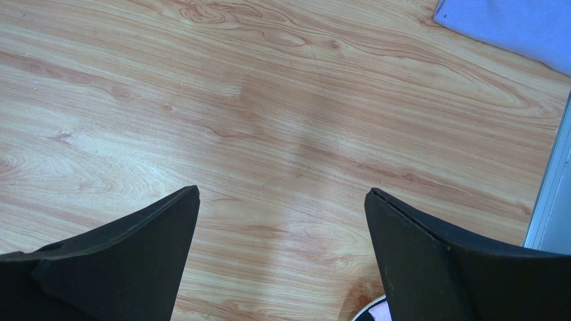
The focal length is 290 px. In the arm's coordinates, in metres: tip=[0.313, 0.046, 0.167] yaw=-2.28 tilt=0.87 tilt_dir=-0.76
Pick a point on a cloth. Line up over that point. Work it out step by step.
Cloth: pixel (524, 26)
Spot straight below the gripper: (273, 173)
Offset right in the image ≈ 0.249 m
Offset up in the image ≈ 0.147 m
Image right, in the arm's axes = (cos(yaw), sin(yaw)) = (cos(-2.28), sin(-2.28)) = (-0.651, -0.759)
Image up, in the arm's axes = (-sin(yaw), cos(yaw)) = (0.759, -0.651)
Move = offset right * image right + offset up * image up = 0.249 * (-0.651, -0.759) + 0.147 * (0.759, -0.651) = (-0.051, -0.285) m
Goal = tip + move = (0.313, 0.046) + (-0.051, -0.285) = (0.262, -0.239) m
Length of the move = sqrt((-0.051)^2 + (-0.285)^2) = 0.290 m
Lined up before the move (within 0.02 m)? 0.290 >= 0.02, so no
